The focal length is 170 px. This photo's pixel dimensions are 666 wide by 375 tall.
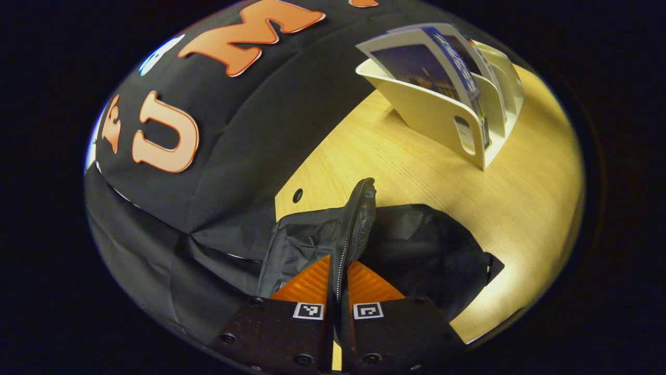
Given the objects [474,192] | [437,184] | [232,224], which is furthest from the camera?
[232,224]

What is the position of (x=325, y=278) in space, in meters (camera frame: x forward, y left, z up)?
(0.098, 0.005, -0.068)

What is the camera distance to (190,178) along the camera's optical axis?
462mm

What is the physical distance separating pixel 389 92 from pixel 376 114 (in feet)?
0.738

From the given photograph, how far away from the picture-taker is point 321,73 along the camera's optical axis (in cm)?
39.3

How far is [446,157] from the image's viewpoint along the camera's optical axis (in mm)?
254

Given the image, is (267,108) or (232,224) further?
(232,224)

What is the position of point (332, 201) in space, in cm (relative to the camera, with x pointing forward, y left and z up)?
(42.1, 0.0, -3.2)

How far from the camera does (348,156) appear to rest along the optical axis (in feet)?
1.492

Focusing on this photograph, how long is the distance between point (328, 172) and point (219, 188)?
44.7cm

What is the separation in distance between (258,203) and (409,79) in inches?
28.92

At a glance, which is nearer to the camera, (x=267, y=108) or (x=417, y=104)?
(x=417, y=104)

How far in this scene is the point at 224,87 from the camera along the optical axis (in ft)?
0.993

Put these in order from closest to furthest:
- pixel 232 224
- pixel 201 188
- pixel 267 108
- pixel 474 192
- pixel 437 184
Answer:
pixel 474 192 → pixel 437 184 → pixel 267 108 → pixel 201 188 → pixel 232 224

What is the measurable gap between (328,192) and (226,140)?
15.12 inches

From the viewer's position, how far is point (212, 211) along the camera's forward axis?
1.999 feet

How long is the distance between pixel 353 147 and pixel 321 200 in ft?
0.631

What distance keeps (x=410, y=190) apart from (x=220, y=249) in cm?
92.4

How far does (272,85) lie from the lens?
1.210ft

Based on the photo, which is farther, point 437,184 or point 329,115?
point 329,115

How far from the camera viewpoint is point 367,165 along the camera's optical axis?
390mm

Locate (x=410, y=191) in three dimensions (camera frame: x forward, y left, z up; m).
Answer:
(0.285, -0.143, -0.003)

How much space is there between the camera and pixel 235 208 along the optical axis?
0.656 m
